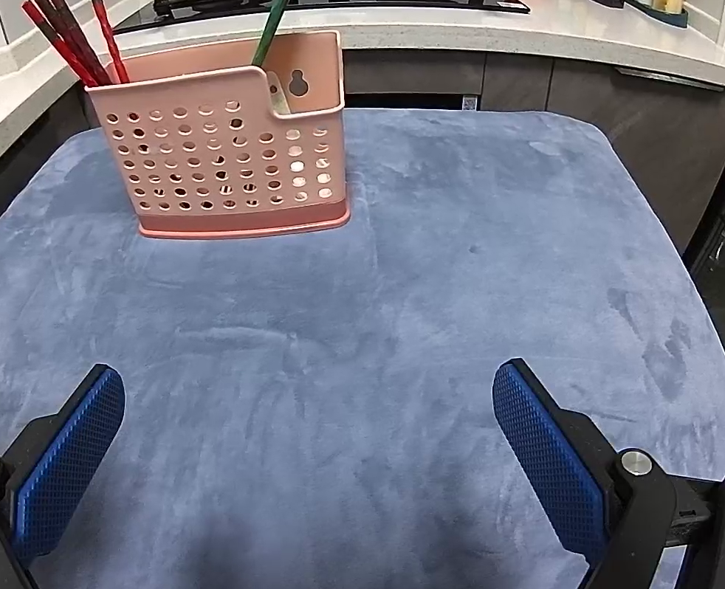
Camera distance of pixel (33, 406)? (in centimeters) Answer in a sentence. The camera sees pixel (33, 406) at a depth of 25.6 cm.
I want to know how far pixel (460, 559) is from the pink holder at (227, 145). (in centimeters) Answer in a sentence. Between pixel (460, 559) and the pink holder at (227, 145), the distance is 30.1 cm.
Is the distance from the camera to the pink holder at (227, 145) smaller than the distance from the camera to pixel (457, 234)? yes
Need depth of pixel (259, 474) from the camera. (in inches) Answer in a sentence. Measured from the camera, pixel (259, 474) is 9.5 in away.
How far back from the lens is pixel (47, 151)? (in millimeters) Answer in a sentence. The distance between the lens and pixel (47, 151) is 552 mm.
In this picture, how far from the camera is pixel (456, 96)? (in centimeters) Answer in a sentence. The estimated depth of pixel (456, 96) from the camera is 67.8 cm.
